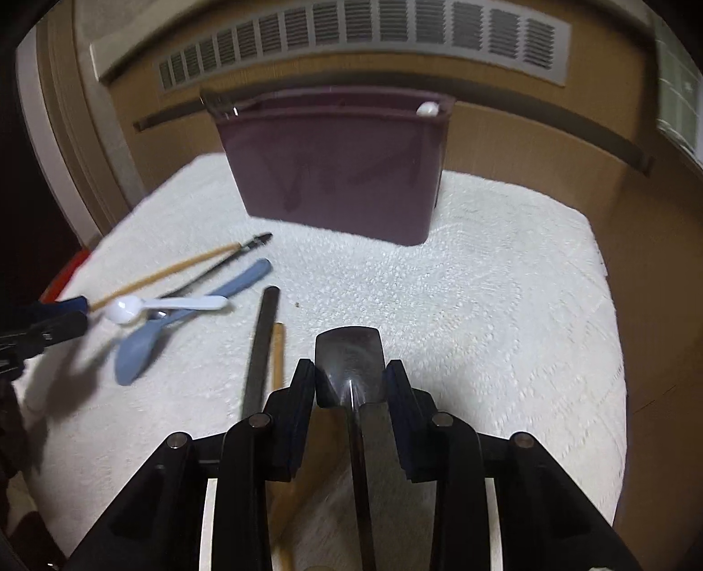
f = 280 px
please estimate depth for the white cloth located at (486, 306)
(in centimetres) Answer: 17.2 centimetres
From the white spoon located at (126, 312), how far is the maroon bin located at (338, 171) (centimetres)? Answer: 21.8 centimetres
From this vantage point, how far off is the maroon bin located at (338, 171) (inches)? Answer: 7.3 inches
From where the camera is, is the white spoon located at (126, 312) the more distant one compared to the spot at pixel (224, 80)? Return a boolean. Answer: False
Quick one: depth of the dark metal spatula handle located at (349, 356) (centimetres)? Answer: 12.1 centimetres
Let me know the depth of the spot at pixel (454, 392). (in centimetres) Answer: 13.6 centimetres
